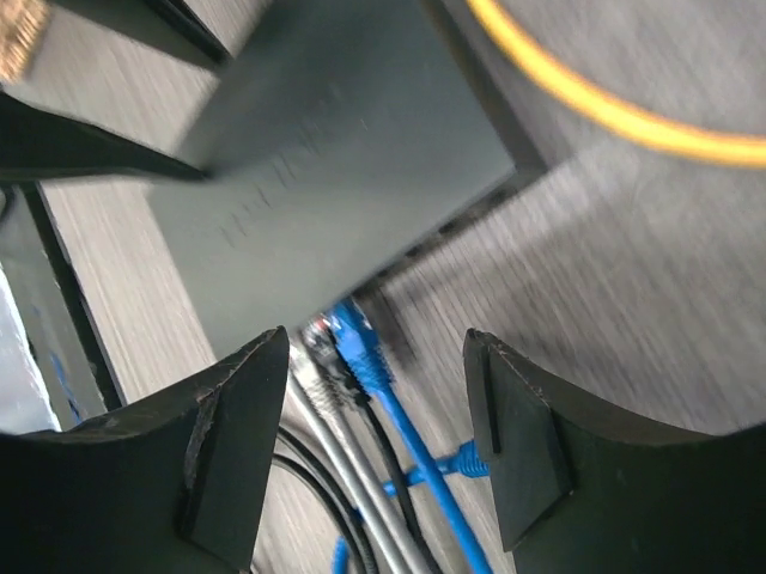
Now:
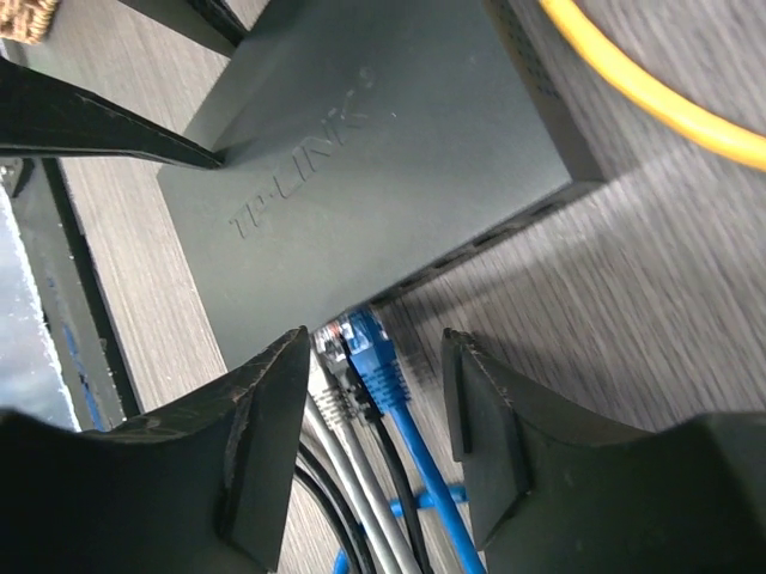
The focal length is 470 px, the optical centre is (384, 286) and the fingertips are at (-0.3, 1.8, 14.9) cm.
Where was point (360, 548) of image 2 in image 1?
[358, 533]
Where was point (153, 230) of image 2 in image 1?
[141, 251]
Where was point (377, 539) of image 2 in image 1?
[374, 522]
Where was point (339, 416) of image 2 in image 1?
[329, 404]
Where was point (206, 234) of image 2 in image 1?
[196, 247]
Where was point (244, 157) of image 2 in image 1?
[228, 171]
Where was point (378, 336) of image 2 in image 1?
[361, 326]
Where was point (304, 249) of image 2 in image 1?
[289, 251]
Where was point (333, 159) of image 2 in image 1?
[311, 167]
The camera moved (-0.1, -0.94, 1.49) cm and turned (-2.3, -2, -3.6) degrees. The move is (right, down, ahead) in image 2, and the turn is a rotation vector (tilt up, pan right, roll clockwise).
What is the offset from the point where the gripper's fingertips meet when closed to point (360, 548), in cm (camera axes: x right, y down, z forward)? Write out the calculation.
In image 1: (358, 533)
Lens distortion: small
Without the rotation = (358, 533) rotated by (2.3, 2, 3.6) degrees = (360, 507)
Disparity in y = 507 - 548 = -41 px
Pixels from centre = 507 - 286 = 221 px
Depth = (focal length * move down - pixels from centre * move ahead) / disparity = (470 * (-0.94) - 221 * 1.49) / (-41) = (-441.8 - 329.29) / (-41) = -771.09 / (-41) = 18.8 cm
Right of the camera = (x - centre x) * depth / focal length = (360 - 384) * 18.8 / 470 = -1.0 cm
Down from the camera = (y - centre y) * depth / focal length = (548 - 286) * 18.8 / 470 = 10.5 cm
Offset = (right, down, depth) - fingertips = (-1.0, 10.5, 18.8) - (-0.3, 1.8, 14.9) = (-0.7, 8.7, 3.9) cm
Would the fingertips close on that exact spot? no
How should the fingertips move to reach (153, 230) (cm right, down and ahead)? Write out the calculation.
In image 1: (141, 251)
Lens distortion: small
Without the rotation = (141, 251) rotated by (2.3, 2, 3.6) degrees = (164, 218)
Disparity in y = 218 - 230 = -12 px
Pixels from centre = 218 - 286 = -68 px
Depth = (focal length * move down - pixels from centre * move ahead) / disparity = (470 * (-0.94) - (-68) * 1.49) / (-12) = (-441.8 - (-101.32)) / (-12) = -340.48 / (-12) = 28.4 cm
Right of the camera = (x - centre x) * depth / focal length = (153 - 384) * 28.4 / 470 = -14.0 cm
Down from the camera = (y - centre y) * depth / focal length = (230 - 286) * 28.4 / 470 = -3.4 cm
Offset = (right, down, depth) - fingertips = (-14.0, -3.4, 28.4) - (-0.3, 1.8, 14.9) = (-13.7, -5.2, 13.5) cm
Would the fingertips close on that exact spot? no
